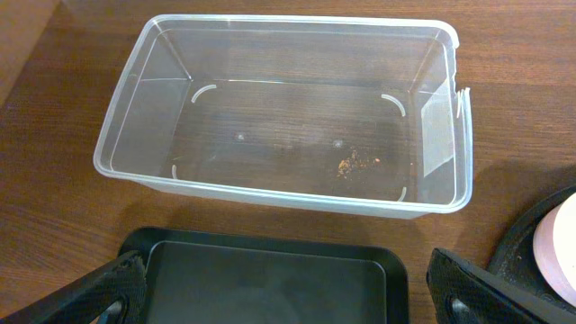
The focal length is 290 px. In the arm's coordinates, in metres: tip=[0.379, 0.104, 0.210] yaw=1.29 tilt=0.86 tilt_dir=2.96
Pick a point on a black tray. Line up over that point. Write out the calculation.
Black tray: at (227, 279)
Spot straight below the gripper: (311, 279)
Error right in the image ~ -0.085 m
Error up in the image ~ -0.001 m
Image right, in the arm's axes = (cos(yaw), sin(yaw)) = (cos(1.29), sin(1.29)) = (0.277, 0.961)
Image up, in the arm's axes = (-sin(yaw), cos(yaw)) = (-0.961, 0.277)
Move = error right * image right + error up * image up = -0.085 * (0.277, 0.961) + (-0.001) * (-0.961, 0.277) = (-0.023, -0.082) m
Goal = tip + move = (0.379, 0.104) + (-0.023, -0.082) = (0.356, 0.022) m
Distance to move = sqrt((-0.023)**2 + (-0.082)**2) = 0.085 m
Lined up before the move (within 0.02 m)? 0.085 >= 0.02, so no
